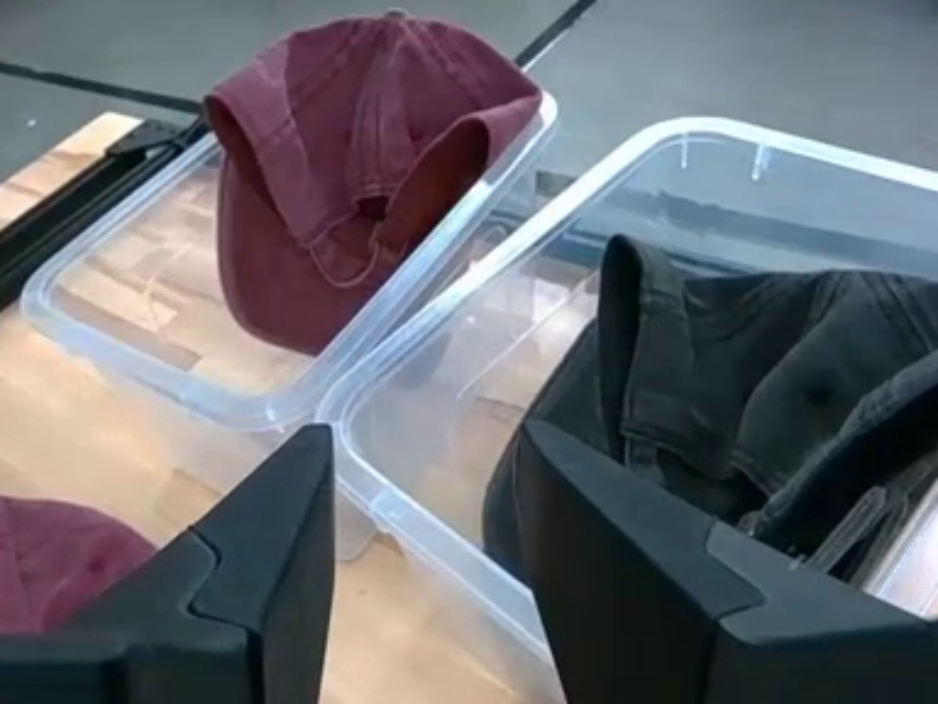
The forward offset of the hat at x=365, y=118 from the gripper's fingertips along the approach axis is 381 mm.
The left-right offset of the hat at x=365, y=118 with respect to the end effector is 11 mm left.
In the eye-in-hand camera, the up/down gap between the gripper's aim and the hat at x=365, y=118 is 9 mm up.
